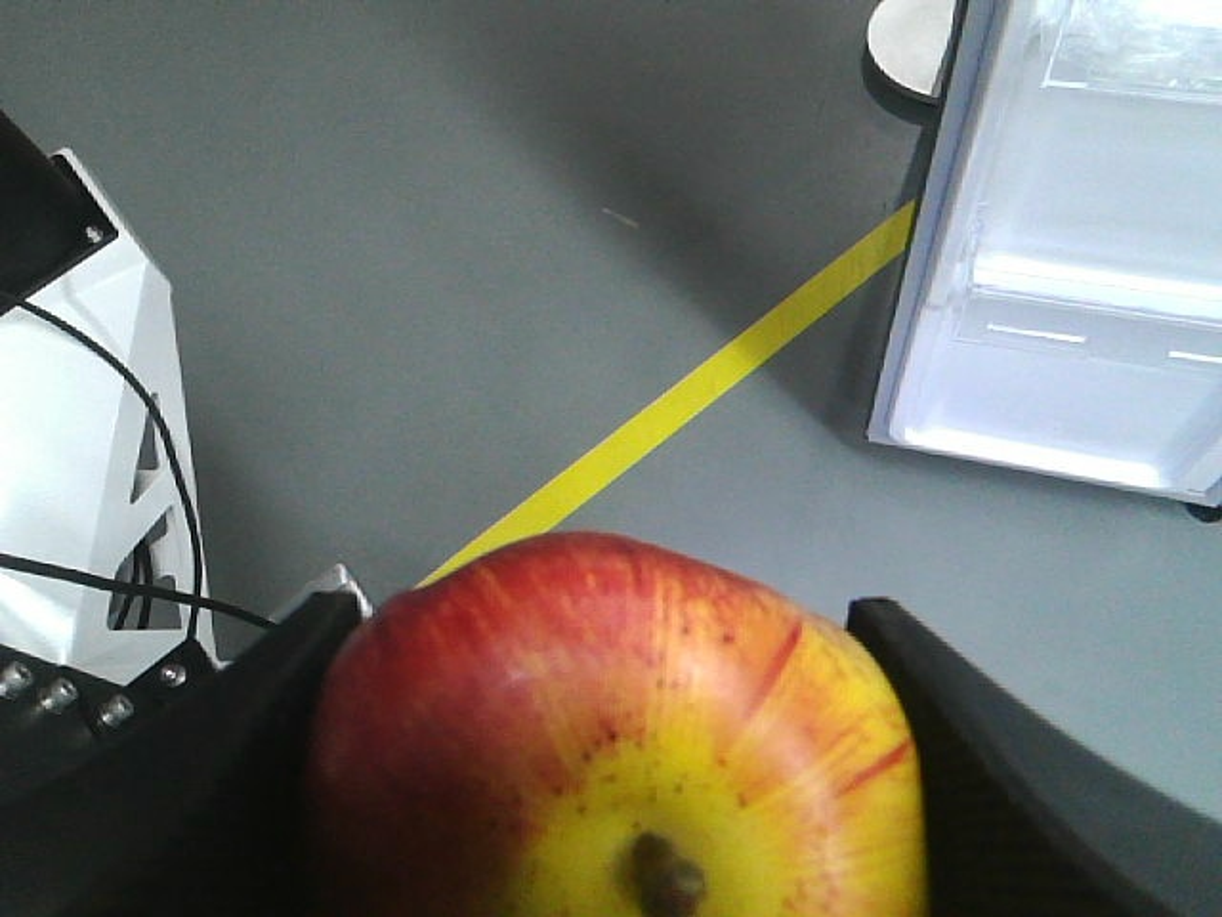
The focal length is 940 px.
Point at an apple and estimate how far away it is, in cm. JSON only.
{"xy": [592, 725], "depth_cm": 8.9}
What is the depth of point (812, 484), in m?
1.166
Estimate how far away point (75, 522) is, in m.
0.539
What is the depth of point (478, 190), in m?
1.530
